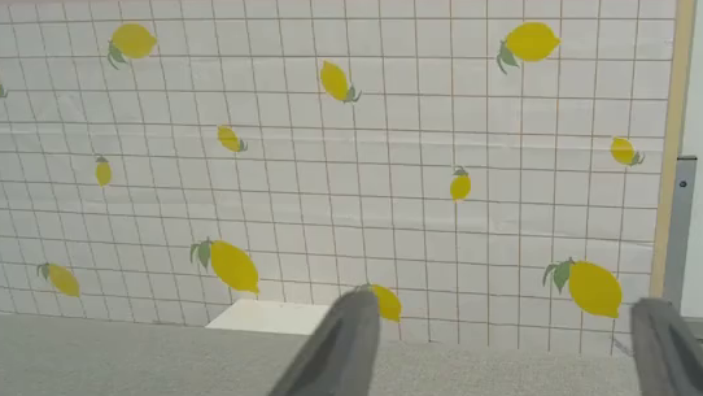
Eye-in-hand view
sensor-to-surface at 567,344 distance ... 91.8 cm.
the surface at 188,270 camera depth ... 113.3 cm.
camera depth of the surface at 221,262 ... 110.5 cm.
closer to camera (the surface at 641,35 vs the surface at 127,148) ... The surface at 641,35.
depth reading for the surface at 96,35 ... 105.7 cm.
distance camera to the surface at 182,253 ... 112.6 cm.
